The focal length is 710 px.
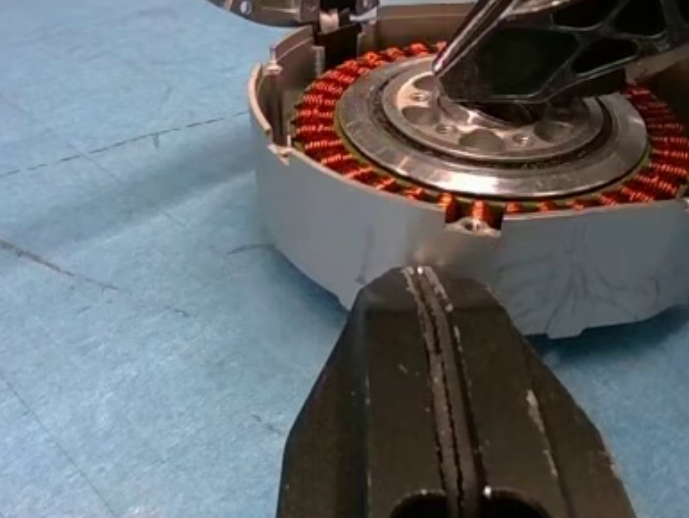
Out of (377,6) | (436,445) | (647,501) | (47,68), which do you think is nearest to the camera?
(436,445)

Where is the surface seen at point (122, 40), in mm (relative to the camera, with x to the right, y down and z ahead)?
(-75, -74, 235)

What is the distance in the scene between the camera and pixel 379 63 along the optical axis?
15.2 centimetres

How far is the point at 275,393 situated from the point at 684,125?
0.316ft

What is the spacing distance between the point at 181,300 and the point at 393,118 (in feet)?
0.174

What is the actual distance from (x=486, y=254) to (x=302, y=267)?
1.47 inches

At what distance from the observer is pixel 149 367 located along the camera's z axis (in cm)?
12.3

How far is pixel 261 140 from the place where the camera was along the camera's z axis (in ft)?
0.414

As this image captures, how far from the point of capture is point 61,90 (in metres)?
0.206

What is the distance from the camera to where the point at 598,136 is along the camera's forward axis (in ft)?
0.413

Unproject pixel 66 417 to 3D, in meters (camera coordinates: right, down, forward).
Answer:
(-0.045, 0.025, 0.115)

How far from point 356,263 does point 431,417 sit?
0.052m

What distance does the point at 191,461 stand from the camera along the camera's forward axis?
0.358 ft

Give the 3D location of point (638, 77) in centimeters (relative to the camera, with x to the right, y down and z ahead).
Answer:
(5.1, -3.1, 11.9)

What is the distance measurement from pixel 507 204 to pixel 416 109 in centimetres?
2.9

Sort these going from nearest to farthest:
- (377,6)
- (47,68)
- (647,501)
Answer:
1. (647,501)
2. (377,6)
3. (47,68)

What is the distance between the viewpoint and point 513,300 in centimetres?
11.2

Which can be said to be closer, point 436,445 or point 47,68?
point 436,445

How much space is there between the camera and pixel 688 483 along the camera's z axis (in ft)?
0.346

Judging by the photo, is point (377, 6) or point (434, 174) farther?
point (377, 6)

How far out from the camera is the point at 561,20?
11.2cm

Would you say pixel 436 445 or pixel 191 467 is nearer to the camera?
pixel 436 445

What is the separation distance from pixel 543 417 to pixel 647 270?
5.7 cm
